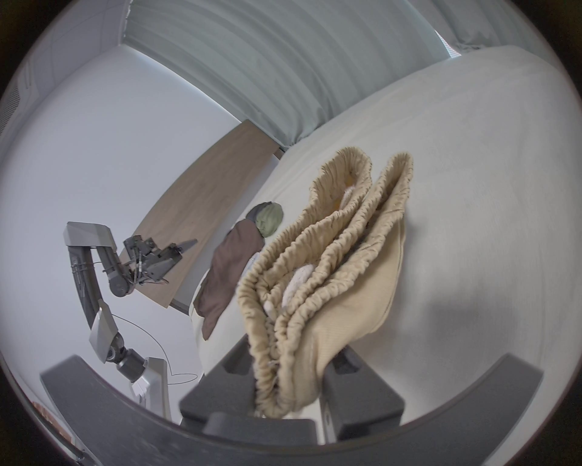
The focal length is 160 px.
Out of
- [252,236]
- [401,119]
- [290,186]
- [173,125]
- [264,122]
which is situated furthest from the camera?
[264,122]

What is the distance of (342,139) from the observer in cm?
52.3

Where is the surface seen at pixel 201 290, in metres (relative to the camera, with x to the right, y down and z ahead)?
(-0.316, 0.203, 0.501)

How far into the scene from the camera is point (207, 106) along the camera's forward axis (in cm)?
104.0

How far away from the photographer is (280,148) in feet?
4.397

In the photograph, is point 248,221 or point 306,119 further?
point 306,119

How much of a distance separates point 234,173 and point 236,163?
85 mm

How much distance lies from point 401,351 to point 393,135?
1.377ft

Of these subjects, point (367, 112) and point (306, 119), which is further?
point (306, 119)

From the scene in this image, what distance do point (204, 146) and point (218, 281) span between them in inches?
41.73

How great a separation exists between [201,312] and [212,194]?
0.737m

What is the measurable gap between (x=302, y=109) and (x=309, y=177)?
2.808 ft

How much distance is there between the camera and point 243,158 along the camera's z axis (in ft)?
3.658

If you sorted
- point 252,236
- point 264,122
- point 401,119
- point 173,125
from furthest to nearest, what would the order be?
1. point 264,122
2. point 173,125
3. point 252,236
4. point 401,119

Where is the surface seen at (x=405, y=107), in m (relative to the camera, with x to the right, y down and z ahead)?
(0.345, -0.376, 0.323)

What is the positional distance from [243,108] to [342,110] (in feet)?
2.672

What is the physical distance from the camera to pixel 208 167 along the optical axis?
0.958 metres

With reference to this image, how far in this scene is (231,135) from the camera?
1080mm

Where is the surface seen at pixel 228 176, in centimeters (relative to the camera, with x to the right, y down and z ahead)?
(-43.2, -40.1, 103.2)

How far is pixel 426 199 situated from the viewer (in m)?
0.165

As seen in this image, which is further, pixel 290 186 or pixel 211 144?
pixel 211 144

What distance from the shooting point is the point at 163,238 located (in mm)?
752

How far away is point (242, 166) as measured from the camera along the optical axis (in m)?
1.105
